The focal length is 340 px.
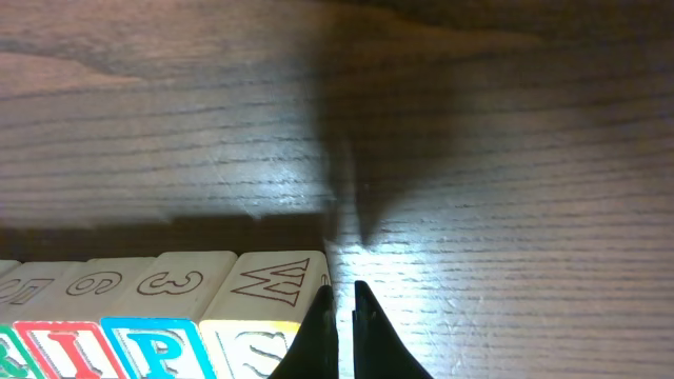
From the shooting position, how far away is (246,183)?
0.104 meters

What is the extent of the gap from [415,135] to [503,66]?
0.026m

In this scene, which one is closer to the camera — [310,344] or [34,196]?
[310,344]

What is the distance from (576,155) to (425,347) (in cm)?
8.1

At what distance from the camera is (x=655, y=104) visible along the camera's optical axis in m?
0.080

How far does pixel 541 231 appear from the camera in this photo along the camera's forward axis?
98 mm

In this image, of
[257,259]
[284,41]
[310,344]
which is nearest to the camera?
[310,344]

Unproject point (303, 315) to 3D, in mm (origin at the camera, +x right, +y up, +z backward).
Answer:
(-8, -33, -88)

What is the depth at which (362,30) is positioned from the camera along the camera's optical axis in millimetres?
82

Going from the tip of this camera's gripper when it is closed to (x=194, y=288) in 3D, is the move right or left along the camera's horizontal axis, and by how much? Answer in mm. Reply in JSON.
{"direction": "left", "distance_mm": 41}

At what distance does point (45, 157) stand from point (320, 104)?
0.093m

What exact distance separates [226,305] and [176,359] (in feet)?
0.075

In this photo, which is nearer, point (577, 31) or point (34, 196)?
point (577, 31)

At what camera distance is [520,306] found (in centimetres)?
11.0

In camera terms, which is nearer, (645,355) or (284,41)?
(284,41)

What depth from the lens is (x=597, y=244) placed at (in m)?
0.097

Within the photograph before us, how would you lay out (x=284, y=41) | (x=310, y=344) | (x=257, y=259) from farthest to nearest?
(x=257, y=259) → (x=284, y=41) → (x=310, y=344)

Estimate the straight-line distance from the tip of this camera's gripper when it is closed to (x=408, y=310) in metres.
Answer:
0.034

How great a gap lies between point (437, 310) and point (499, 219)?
0.038 metres

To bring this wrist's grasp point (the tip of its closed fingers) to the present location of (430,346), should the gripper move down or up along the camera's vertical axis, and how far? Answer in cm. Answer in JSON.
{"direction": "down", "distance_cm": 2.2}

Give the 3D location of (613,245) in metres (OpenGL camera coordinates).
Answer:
(0.080, -0.017, -0.097)

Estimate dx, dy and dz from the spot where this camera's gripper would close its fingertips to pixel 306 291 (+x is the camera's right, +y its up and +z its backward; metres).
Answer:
(-0.007, 0.006, -0.001)

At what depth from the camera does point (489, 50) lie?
8.0 centimetres

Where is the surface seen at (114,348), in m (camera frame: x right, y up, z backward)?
(-0.064, -0.047, -0.098)

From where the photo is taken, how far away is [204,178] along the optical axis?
0.105 m

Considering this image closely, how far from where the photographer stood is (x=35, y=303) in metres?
0.105

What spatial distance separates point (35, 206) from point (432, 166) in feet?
0.444
